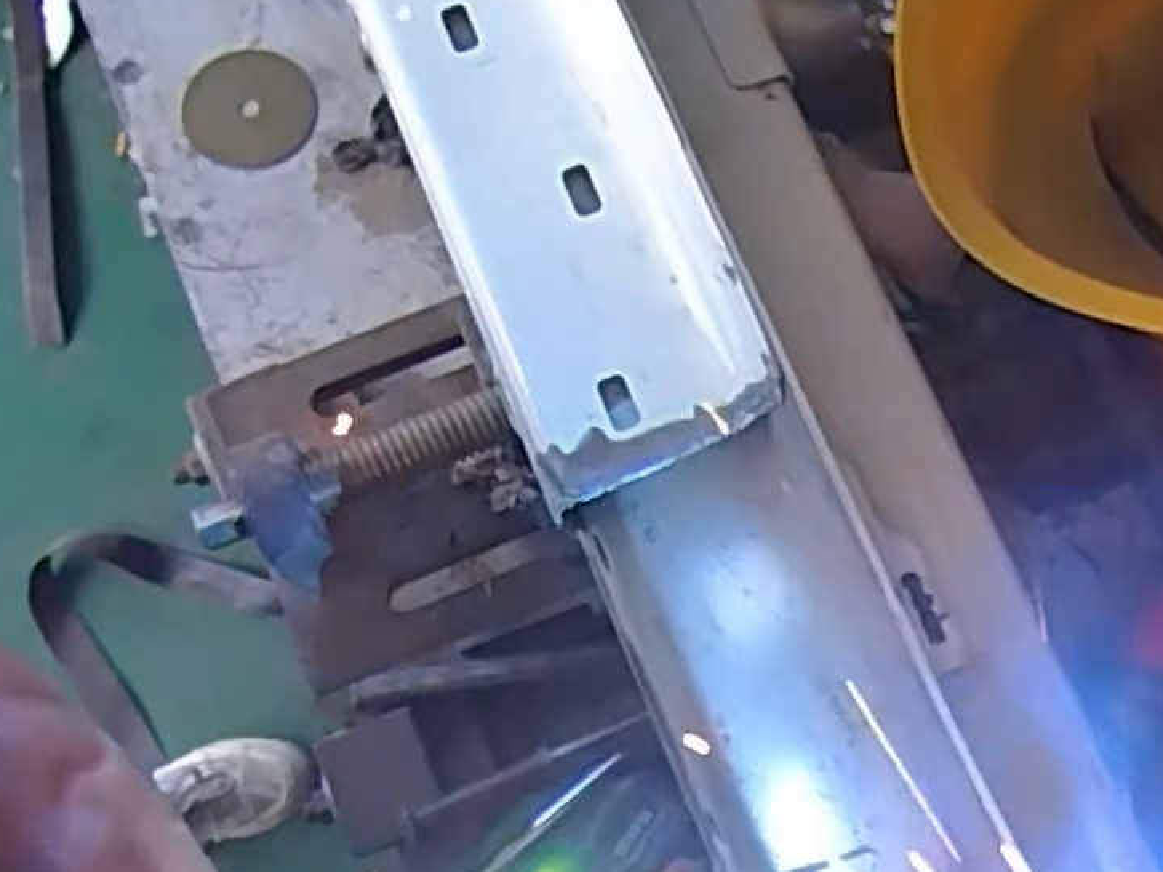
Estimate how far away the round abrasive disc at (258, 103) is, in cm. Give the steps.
Edges: (180, 109), (319, 109)
True size ≈ 10.8 cm
Size in pixels = 319 - 180 = 139 px
Focal length ≈ 1220 px
Depth = focal length · true size / size in pixels = 1220 · 10.8 / 139 = 94.8 cm
